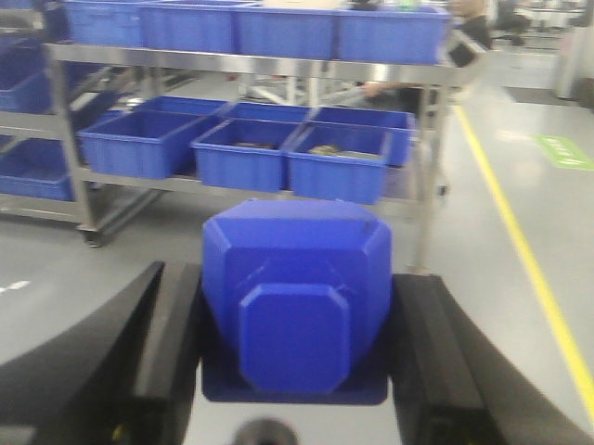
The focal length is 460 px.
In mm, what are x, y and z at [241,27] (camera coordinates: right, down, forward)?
(-151, -590, 1553)

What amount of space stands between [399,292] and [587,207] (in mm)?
2818

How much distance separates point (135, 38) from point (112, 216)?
895 mm

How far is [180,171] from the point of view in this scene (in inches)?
72.33

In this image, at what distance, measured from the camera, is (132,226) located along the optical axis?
7.238 ft

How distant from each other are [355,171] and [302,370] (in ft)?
4.86

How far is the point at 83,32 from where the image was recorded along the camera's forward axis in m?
1.68

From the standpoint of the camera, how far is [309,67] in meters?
1.52

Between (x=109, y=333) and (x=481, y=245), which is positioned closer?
(x=109, y=333)

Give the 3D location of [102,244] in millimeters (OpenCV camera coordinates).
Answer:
(-817, 189, 2047)

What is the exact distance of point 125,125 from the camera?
6.478 feet

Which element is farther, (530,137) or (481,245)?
(530,137)

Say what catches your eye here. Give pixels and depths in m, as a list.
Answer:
- shelf (250, 64): 1.563 m

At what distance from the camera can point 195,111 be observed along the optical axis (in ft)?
7.42

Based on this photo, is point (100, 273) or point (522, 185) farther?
point (522, 185)

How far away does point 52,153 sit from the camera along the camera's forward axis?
7.188 feet

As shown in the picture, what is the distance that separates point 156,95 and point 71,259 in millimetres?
963

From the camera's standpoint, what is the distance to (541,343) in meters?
1.52
